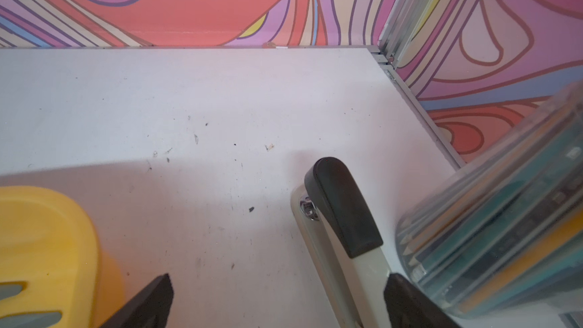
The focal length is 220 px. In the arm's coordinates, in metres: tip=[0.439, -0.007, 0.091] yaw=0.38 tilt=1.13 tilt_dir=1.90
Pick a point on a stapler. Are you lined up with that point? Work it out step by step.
Stapler: pixel (343, 209)
Spot straight below the gripper: (268, 311)
Error right in the image ≈ 0.043 m
Error up in the image ≈ 0.048 m
Image right, in the arm's axes = (cos(yaw), sin(yaw)) = (cos(0.38), sin(0.38)) = (0.929, 0.371)
Image up, in the arm's axes = (-sin(yaw), cos(yaw)) = (-0.371, 0.929)
Move = error right × image right + error up × image up = 0.043 × (0.929, 0.371) + 0.048 × (-0.371, 0.929) = (0.022, 0.061) m
Target = tip + move = (0.439, -0.007) + (0.022, 0.061) = (0.461, 0.054) m
Length of the move = √(0.022² + 0.061²) = 0.065 m
Lined up (within 0.02 m)? 0.065 ≥ 0.02, so no
